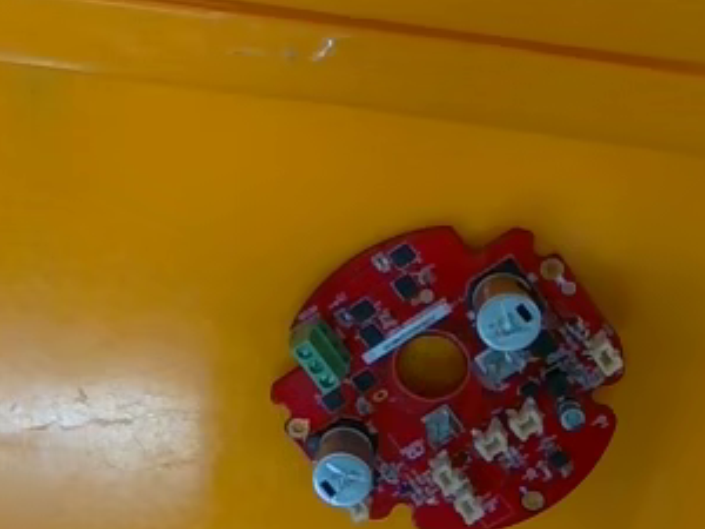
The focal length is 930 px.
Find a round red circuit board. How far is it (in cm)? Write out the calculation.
Position in the image: (400, 349)
Endpoints: (358, 257), (547, 509)
Apparent span = sqrt((547 - 358)**2 + (509 - 257)**2) = 315 px
Actual span ~ 9.2 cm
Distance from the camera = focal length * actual span / apparent span = 930 * 9.2 / 315 = 27.2 cm
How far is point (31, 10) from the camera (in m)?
0.165
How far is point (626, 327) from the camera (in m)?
0.258
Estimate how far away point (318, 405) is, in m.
0.260
